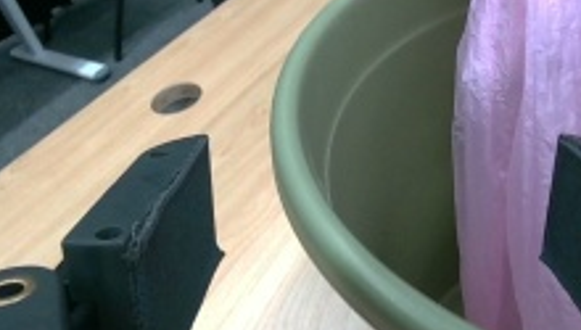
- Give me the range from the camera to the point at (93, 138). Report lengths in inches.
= 21.0
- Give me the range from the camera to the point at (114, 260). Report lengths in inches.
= 2.8
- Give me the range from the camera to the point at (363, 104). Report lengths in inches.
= 8.4
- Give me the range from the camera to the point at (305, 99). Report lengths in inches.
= 6.8
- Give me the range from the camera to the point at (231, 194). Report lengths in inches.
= 17.2
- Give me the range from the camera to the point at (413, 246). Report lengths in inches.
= 10.5
